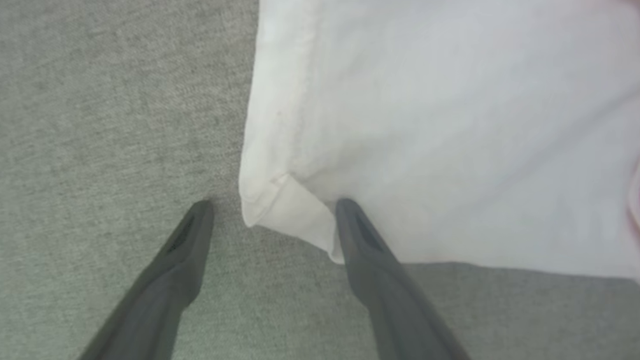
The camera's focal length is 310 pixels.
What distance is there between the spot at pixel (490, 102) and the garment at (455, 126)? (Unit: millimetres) 12 mm
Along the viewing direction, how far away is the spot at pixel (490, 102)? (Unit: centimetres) 10.1 cm
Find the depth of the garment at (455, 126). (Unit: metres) 0.102 m
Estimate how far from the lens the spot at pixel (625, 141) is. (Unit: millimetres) 101 mm
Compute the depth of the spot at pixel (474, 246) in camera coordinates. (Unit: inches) 4.3 in
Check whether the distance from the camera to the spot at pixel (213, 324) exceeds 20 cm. no
